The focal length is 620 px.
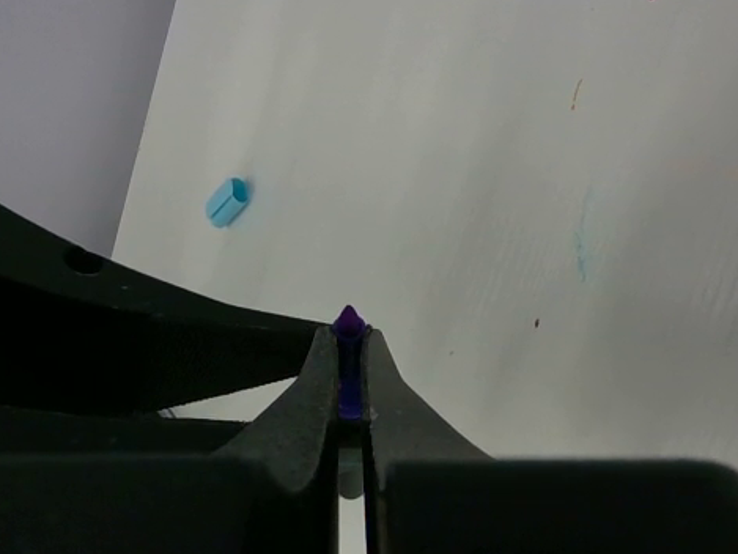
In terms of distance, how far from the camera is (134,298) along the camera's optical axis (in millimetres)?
152

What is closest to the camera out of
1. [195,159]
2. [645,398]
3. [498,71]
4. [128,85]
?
[645,398]

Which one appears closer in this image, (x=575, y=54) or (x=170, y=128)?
(x=575, y=54)

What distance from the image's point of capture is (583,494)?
34 millimetres

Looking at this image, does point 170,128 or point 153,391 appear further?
point 170,128

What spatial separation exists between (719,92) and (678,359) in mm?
95

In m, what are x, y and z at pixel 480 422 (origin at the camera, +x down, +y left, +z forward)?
(0.065, -0.050, 0.277)

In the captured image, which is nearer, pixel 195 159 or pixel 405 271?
pixel 405 271

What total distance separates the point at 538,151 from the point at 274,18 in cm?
28.3

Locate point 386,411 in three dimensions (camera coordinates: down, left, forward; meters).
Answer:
(0.021, -0.003, 0.095)

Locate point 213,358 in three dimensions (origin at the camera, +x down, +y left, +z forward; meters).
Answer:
(0.022, 0.042, 0.166)

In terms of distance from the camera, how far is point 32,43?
61.1 centimetres

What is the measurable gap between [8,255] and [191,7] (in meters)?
0.535

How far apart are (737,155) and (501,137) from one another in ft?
0.340

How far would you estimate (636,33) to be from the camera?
0.788ft

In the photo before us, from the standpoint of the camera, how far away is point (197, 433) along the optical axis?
13.7 centimetres

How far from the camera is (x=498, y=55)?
0.960 feet

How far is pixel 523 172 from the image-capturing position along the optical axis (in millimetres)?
275

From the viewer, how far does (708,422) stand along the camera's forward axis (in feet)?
0.677

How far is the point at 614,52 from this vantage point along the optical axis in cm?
24.7

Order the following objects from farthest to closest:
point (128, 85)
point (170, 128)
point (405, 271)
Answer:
point (128, 85), point (170, 128), point (405, 271)

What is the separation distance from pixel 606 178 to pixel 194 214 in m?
0.377

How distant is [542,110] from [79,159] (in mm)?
573
